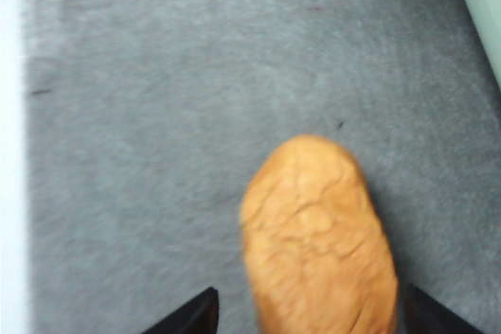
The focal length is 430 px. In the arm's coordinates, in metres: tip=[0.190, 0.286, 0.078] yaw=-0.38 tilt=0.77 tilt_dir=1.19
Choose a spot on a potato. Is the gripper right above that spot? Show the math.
Potato: at (318, 265)
Where the gripper would land: (313, 306)
Offset right in the picture ≈ 0.001 m
Offset up in the picture ≈ 0.012 m
Picture right, in the arm's axes = (cos(yaw), sin(yaw)) = (cos(-0.38), sin(-0.38)) = (0.929, -0.371)
Picture up, in the arm's axes = (-sin(yaw), cos(yaw)) = (0.371, 0.929)
Move = offset right * picture right + offset up * picture up = 0.001 * (0.929, -0.371) + 0.012 * (0.371, 0.929) = (0.005, 0.011) m
Goal = tip + move = (0.190, 0.286) + (0.005, 0.011) = (0.195, 0.297) m
Length of the move = sqrt(0.005^2 + 0.011^2) = 0.012 m
Lined up (within 0.02 m)? 0.012 < 0.02, so yes
